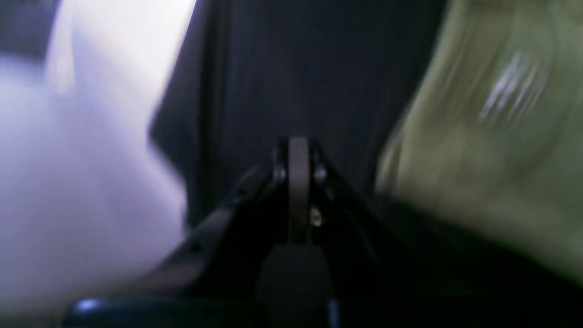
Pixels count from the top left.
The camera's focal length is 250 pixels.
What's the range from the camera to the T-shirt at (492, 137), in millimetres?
Looks like 199 millimetres.
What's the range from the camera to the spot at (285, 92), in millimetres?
Looks like 320 millimetres.
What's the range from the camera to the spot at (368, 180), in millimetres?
Looks like 259 millimetres.
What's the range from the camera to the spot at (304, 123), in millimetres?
Looks like 304 millimetres.
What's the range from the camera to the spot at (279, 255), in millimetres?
Looks like 332 millimetres.
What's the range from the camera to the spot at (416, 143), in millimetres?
Looks like 232 millimetres.
